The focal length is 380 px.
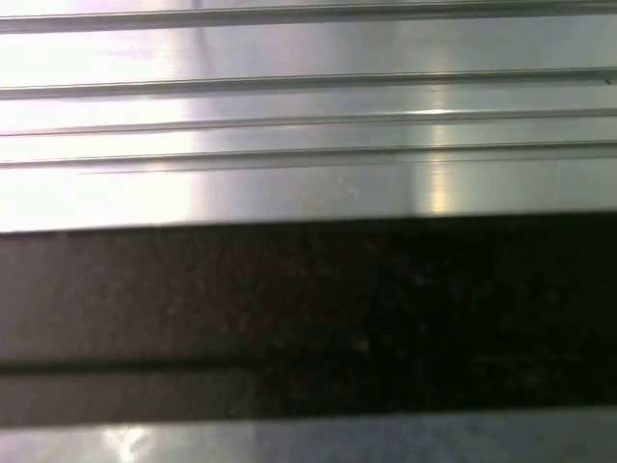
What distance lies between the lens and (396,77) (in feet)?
0.647

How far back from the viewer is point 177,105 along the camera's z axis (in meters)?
0.197

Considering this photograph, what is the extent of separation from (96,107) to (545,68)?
23.4 cm

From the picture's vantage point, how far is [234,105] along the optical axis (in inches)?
7.74

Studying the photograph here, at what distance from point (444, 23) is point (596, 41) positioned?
0.263 feet

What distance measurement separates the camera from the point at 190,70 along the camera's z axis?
197mm

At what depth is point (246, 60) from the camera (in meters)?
0.198

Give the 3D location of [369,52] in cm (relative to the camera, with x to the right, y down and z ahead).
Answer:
(3.2, -9.6, 19.9)

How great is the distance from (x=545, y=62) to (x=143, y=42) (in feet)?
0.691

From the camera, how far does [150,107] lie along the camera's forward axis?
0.196 meters

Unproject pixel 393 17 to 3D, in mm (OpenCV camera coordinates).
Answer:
(45, -116, 200)

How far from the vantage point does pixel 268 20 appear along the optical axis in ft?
0.655

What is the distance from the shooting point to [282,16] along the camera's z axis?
0.200 metres

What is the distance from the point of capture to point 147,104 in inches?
7.74

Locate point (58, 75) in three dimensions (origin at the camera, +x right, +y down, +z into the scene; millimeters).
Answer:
(-130, -83, 196)

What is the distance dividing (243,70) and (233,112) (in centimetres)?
2.3
